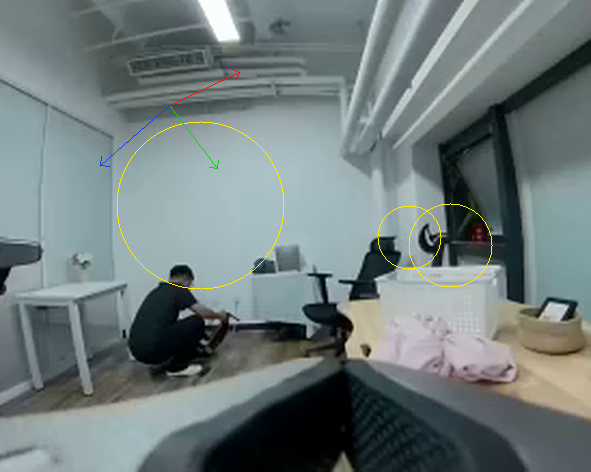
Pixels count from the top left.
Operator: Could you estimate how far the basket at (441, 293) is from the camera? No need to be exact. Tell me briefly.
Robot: 0.9 metres.
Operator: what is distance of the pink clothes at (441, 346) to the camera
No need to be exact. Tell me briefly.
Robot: Approximately 0.7 metres.
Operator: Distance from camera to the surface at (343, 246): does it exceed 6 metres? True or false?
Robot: false
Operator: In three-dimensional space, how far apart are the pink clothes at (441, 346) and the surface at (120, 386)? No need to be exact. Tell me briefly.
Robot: Best guess: 2.8 metres.
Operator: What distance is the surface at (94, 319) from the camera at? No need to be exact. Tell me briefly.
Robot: Close to 3.3 metres.
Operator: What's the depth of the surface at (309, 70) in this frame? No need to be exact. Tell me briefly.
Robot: Close to 3.5 metres.
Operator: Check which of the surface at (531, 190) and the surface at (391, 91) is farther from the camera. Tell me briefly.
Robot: Looks like the surface at (391, 91).
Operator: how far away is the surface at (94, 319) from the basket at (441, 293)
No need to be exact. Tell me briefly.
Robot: About 3.6 metres apart.
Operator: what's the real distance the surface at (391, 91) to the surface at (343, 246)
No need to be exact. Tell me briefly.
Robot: Looks like 2.2 metres.
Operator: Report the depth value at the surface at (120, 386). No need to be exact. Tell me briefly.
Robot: About 2.5 metres from the camera.
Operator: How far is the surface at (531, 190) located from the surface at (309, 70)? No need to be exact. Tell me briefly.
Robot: approx 2.8 metres
